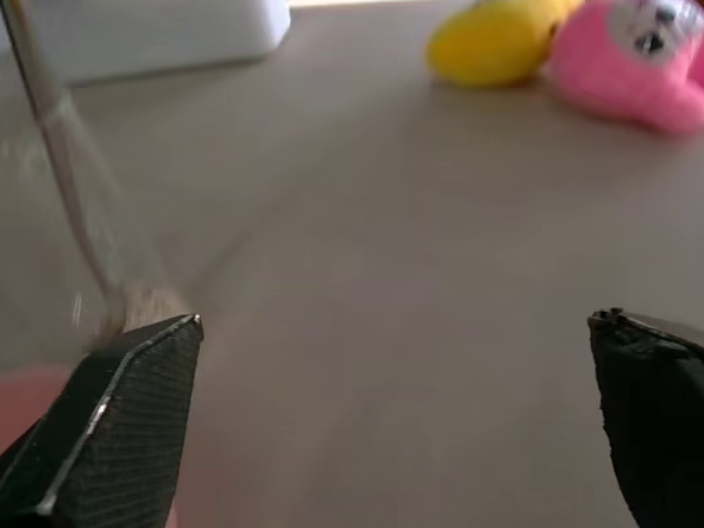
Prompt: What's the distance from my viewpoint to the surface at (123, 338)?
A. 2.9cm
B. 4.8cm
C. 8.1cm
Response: C

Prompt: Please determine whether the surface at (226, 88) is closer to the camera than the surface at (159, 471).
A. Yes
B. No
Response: B

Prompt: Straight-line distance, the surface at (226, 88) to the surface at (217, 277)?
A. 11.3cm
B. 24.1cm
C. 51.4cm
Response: B

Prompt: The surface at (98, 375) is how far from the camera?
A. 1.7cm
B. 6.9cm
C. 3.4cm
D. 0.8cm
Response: B

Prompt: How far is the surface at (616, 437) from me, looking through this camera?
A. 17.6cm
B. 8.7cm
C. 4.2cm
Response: B

